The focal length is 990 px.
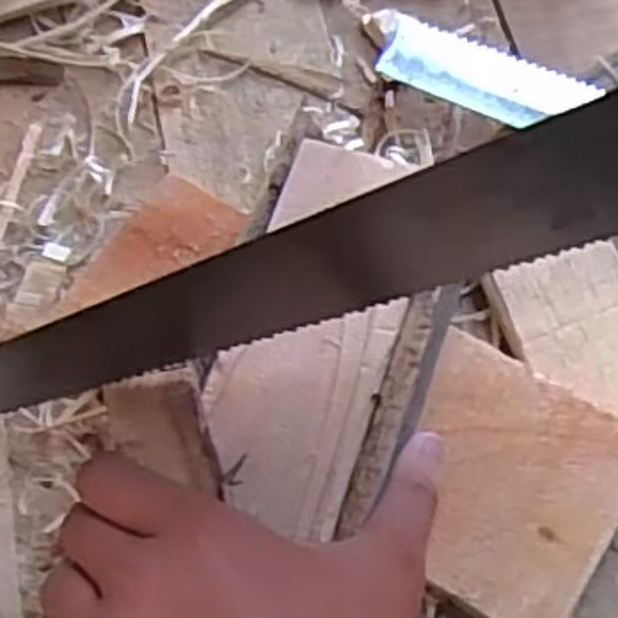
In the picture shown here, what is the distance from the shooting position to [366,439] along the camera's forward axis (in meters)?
0.336

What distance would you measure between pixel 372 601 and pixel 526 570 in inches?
4.13

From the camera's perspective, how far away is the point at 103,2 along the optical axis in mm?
504

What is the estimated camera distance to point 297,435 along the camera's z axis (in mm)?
339

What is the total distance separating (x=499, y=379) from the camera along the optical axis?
0.398 metres

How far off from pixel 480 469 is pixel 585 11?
0.843 ft

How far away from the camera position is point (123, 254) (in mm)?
429

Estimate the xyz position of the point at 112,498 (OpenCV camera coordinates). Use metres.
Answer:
(-0.060, 0.058, 0.309)

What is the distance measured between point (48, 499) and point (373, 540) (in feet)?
0.526

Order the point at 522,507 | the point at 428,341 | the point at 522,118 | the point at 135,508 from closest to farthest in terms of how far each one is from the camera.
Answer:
the point at 135,508 → the point at 428,341 → the point at 522,507 → the point at 522,118

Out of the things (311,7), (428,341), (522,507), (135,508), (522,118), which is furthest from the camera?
(311,7)

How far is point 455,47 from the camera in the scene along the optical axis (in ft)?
1.518

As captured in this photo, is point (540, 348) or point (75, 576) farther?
point (540, 348)

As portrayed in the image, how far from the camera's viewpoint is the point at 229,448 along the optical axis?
0.340 meters

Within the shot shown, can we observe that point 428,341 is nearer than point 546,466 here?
Yes

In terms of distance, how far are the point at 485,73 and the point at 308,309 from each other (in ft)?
0.647

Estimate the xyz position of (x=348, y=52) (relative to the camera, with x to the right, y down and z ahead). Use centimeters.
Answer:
(2.0, -12.9, 49.5)

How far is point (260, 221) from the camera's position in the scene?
1.272ft

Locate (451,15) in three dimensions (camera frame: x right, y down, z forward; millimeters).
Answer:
(74, -153, 508)

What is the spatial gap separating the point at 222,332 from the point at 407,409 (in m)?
0.068

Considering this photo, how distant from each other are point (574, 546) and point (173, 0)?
1.088 feet

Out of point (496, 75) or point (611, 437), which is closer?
point (611, 437)

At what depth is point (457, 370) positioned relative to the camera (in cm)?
40.2
